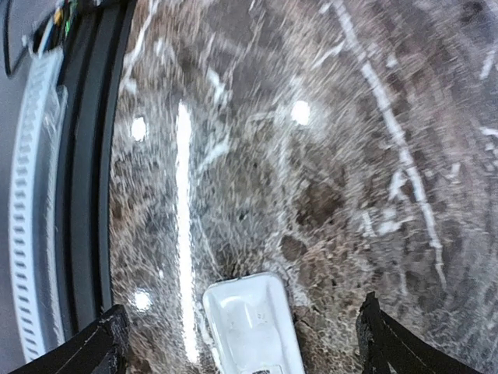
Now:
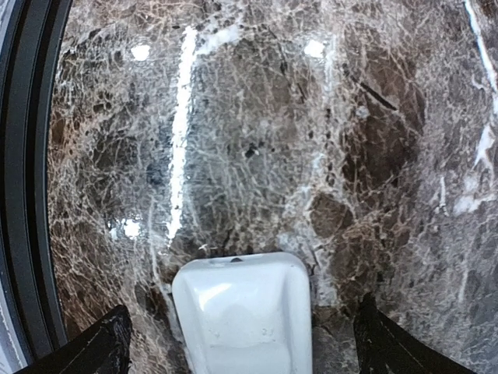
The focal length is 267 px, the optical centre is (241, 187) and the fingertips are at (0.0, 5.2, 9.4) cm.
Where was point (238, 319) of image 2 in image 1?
[243, 311]
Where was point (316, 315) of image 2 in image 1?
[296, 312]
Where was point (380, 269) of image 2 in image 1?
[332, 278]
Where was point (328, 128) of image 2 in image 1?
[285, 197]
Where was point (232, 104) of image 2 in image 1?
[228, 190]
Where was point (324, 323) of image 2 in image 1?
[303, 318]
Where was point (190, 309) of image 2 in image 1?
[214, 310]
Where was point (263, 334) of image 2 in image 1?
[259, 318]
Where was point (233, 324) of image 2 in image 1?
[241, 314]
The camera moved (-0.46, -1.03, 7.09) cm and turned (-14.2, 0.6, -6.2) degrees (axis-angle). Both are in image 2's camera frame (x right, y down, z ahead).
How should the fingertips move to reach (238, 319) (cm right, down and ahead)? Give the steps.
Same point in image 1: (243, 311)
Lens distortion: significant, but it mostly cancels in the depth
Without the rotation = (243, 311) rotated by (14.2, -0.6, 6.2) degrees = (231, 237)
Disparity in y = 237 - 319 = -82 px
Pixels from centre = 237 - 187 = 50 px
Depth = (focal length * move down - pixels from centre * move ahead) / disparity = (267 * (-1.03) - 50 * 7.09) / (-82) = (-275.01 - 354.5) / (-82) = -629.51 / (-82) = 7.7 cm
Right of the camera: about -0.1 cm
Down from the camera: about 4.1 cm
From the fingertips = (right, down, depth) - fingertips = (-0.1, 4.1, 7.7) - (0.0, 5.2, 9.4) = (-0.1, -1.1, -1.7) cm
Between the fingers? maybe
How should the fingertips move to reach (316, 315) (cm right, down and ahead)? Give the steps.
Same point in image 1: (296, 312)
Lens distortion: significant, but it mostly cancels in the depth
Without the rotation = (296, 312) rotated by (14.2, -0.6, 6.2) degrees = (280, 243)
Disparity in y = 243 - 315 = -72 px
Pixels from centre = 243 - 187 = 56 px
Depth = (focal length * move down - pixels from centre * move ahead) / disparity = (267 * (-1.03) - 56 * 7.09) / (-72) = (-275.01 - 397.04) / (-72) = -672.05 / (-72) = 9.3 cm
Right of the camera: about 2.9 cm
Down from the camera: about 5.0 cm
From the fingertips = (right, down, depth) - fingertips = (2.9, 5.0, 9.3) - (0.0, 5.2, 9.4) = (2.9, -0.2, -0.1) cm
Between the fingers? maybe
